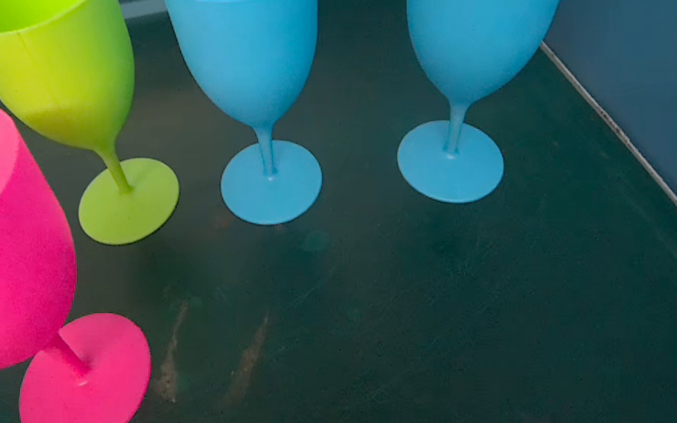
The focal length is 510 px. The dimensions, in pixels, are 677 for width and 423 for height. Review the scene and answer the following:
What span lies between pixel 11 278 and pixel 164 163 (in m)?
0.226

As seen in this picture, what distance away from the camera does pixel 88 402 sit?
0.285 metres

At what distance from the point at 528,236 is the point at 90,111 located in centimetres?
27.8

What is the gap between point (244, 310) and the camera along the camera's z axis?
319 mm

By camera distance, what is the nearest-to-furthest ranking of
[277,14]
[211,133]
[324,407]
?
[277,14], [324,407], [211,133]

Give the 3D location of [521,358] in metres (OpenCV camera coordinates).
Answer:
(0.098, 0.074, 0.303)

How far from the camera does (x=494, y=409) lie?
28.8cm

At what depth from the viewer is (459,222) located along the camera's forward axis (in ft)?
1.169

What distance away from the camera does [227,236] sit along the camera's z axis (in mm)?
351

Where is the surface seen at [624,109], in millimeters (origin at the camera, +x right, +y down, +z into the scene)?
(237, -83, 455)

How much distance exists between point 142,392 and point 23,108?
16.0 centimetres

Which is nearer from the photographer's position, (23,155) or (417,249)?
(23,155)

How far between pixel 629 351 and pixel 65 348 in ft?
0.997

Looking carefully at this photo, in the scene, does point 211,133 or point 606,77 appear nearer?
point 211,133

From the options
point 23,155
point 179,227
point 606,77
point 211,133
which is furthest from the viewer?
point 606,77

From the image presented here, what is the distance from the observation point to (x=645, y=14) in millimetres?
411

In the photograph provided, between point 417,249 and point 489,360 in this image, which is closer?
point 489,360

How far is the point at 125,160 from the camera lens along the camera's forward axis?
39.3 centimetres

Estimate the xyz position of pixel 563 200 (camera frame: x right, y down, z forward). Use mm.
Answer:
(148, -9, 365)

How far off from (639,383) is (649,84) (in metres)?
0.236

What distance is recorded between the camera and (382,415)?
286mm

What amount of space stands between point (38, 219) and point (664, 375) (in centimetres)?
31.4

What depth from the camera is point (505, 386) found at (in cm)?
29.5
